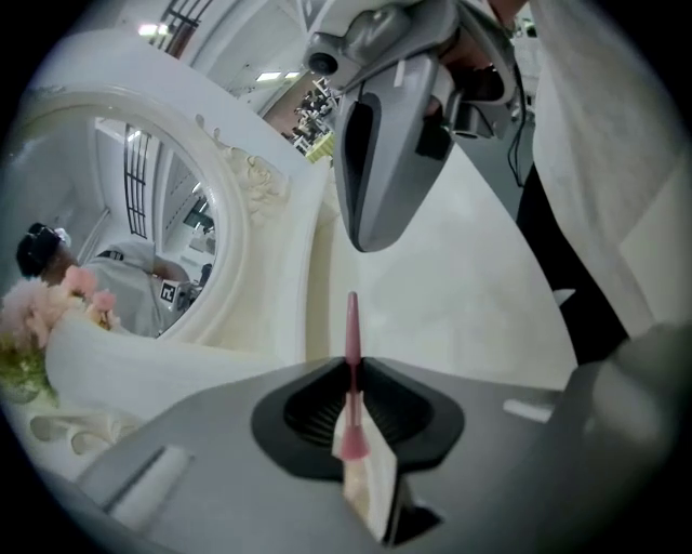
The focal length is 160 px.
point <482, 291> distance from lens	160 millimeters
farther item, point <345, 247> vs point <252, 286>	point <345, 247>
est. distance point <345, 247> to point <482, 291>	252 millimeters
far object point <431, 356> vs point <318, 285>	point <318, 285>
